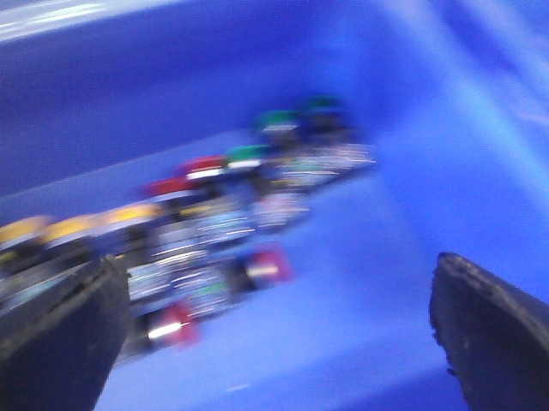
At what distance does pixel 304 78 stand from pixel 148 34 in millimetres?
140

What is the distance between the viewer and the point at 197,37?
293 millimetres

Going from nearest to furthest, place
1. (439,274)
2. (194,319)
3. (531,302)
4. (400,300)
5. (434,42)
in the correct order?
(531,302) < (439,274) < (434,42) < (194,319) < (400,300)

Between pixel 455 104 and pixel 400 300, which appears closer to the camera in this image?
pixel 455 104

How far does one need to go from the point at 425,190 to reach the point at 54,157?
0.31 meters

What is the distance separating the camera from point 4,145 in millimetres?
321

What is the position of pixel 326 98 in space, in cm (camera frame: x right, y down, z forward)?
(4.8, -8.3, 39.7)

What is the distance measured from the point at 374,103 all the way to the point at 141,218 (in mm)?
222

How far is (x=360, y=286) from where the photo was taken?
347mm

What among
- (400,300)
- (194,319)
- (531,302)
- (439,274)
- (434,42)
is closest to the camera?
(531,302)

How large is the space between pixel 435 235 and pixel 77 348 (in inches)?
12.60

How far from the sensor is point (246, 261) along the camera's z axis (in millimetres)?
337

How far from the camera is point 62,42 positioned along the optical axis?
264 mm

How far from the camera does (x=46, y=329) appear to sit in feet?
0.23

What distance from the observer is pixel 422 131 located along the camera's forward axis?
0.32 meters

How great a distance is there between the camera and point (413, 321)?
1.105ft

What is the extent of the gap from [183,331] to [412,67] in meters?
0.26

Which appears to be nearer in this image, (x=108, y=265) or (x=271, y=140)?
(x=108, y=265)

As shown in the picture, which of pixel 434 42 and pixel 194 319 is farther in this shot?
pixel 194 319

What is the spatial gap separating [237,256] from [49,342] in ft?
0.88

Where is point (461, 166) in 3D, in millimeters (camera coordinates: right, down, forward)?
(126, -13, 285)

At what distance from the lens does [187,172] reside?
1.189ft

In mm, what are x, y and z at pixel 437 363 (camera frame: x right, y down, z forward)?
(124, 135, 323)
